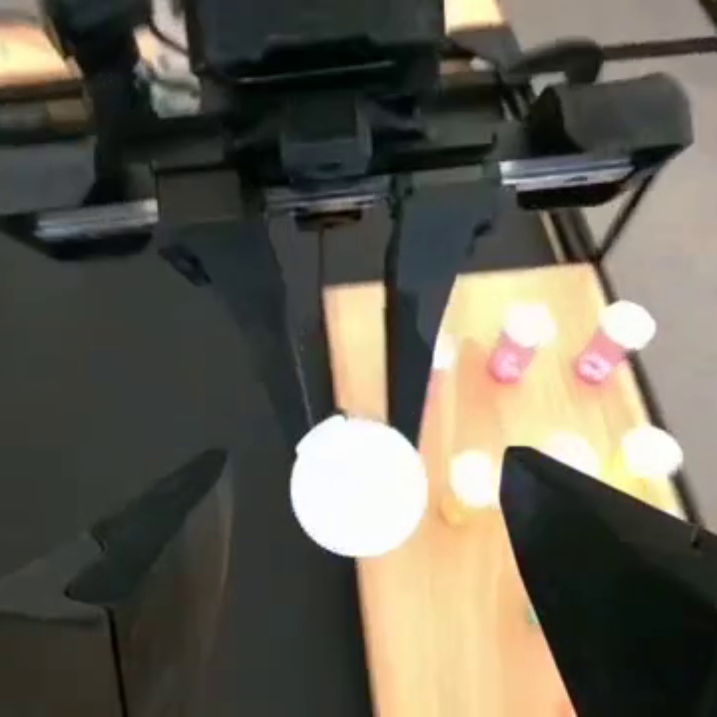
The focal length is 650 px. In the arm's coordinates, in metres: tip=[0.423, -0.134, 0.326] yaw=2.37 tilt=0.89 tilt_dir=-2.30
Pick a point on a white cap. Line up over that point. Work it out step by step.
White cap: at (361, 484)
Going straight down, the gripper lands at: (359, 537)
Error right in the picture ~ 0.001 m
Error up in the picture ~ 0.009 m
Picture right, in the arm's axes = (cos(yaw), sin(yaw)) = (cos(2.37), sin(2.37)) = (-0.717, 0.697)
Picture up, in the arm's axes = (-sin(yaw), cos(yaw)) = (-0.697, -0.717)
Move = error right * picture right + error up * picture up = 0.001 * (-0.717, 0.697) + 0.009 * (-0.697, -0.717) = (-0.007, -0.006) m
New position = tip + move = (0.423, -0.134) + (-0.007, -0.006) = (0.416, -0.140) m
Length of the move = sqrt((-0.007)**2 + (-0.006)**2) = 0.009 m
Already lined up (within 0.02 m)? 0.009 < 0.02, so yes
